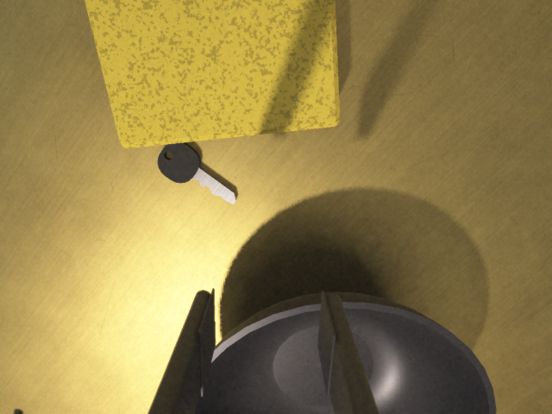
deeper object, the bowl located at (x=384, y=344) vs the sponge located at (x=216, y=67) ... the bowl
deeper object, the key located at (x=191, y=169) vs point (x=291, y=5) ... the key located at (x=191, y=169)
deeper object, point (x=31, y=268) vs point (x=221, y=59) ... point (x=31, y=268)
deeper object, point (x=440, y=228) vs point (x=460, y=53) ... point (x=440, y=228)
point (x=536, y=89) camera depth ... 6 in
